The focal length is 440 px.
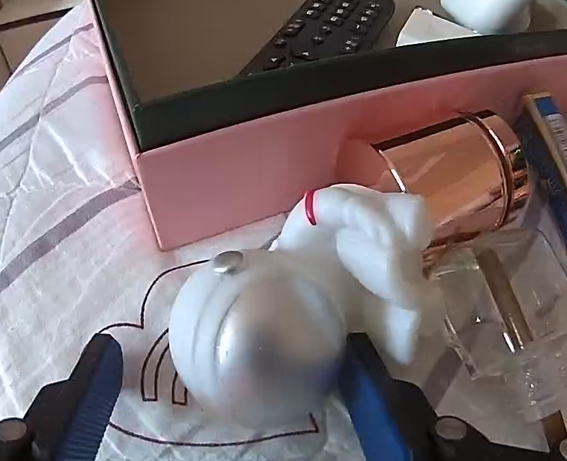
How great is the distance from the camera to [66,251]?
5.50 inches

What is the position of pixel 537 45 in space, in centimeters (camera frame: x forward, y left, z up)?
(15.0, -10.8, 7.5)

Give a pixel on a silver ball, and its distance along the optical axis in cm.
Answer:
(259, 344), 9.3 cm

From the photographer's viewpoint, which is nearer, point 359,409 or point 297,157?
point 359,409

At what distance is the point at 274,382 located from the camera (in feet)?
0.31

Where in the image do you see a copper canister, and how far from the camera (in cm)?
[453, 178], 12.3 cm

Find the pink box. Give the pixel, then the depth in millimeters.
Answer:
(259, 157), 131 millimeters

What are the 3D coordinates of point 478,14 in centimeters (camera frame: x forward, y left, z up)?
(21.7, -11.6, 12.2)

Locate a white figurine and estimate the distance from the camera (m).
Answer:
[370, 243], 0.096 m

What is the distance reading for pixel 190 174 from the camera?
12.4cm

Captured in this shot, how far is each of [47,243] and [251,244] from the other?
72mm

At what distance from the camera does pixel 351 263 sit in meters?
0.10

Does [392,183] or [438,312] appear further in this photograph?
[392,183]

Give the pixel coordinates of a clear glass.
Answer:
(503, 308)

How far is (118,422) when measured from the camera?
0.360ft

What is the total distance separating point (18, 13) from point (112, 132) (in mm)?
983

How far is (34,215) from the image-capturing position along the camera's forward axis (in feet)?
0.48

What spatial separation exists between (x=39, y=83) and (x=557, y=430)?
270 millimetres

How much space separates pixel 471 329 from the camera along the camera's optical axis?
13.1 centimetres

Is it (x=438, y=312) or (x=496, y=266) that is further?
(x=496, y=266)

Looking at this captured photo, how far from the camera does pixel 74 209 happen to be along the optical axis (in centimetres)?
15.0

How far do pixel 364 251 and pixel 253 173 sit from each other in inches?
2.04

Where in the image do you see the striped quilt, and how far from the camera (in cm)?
(35, 215), 14.7 cm
